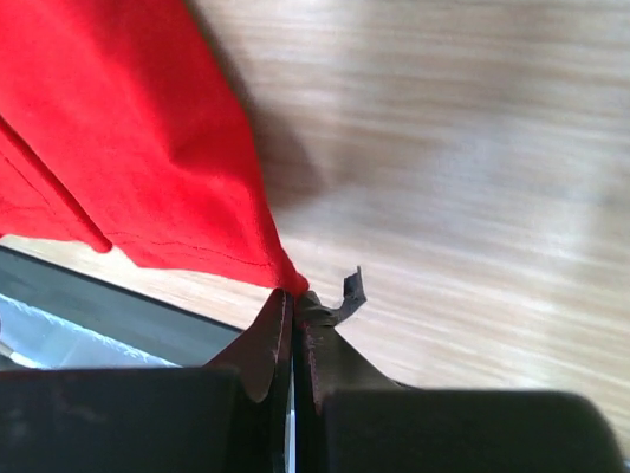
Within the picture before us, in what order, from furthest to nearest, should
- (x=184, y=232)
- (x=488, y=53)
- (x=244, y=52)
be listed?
(x=184, y=232) → (x=244, y=52) → (x=488, y=53)

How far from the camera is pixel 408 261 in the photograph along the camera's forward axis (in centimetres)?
15.9

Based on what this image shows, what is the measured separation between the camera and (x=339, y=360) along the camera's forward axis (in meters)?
0.087

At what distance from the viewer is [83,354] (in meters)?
0.517

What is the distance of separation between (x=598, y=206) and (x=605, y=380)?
90mm

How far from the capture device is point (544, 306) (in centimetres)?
14.9

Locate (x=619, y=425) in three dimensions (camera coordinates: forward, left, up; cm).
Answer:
(18.9, -12.4, -7.7)

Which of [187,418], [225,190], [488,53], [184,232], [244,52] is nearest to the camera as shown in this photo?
[187,418]

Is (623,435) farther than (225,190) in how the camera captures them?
Yes

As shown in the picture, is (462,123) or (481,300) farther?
(481,300)

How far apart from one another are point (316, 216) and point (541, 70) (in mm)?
84

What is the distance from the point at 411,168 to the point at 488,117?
0.085 feet

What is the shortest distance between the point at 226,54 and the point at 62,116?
76mm

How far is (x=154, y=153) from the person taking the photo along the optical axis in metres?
0.147

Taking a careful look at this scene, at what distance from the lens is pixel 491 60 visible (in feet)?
0.309

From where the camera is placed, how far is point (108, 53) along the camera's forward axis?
0.394 ft

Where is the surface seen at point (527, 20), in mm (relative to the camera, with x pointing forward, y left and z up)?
(86, -39, 40)

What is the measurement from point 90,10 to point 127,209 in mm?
89

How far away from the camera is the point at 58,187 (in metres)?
0.198

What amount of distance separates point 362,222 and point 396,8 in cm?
7.2

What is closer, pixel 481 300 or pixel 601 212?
pixel 601 212

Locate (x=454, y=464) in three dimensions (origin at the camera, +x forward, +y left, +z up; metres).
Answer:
(0.031, -0.009, -0.015)

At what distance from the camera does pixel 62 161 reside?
17.5 cm
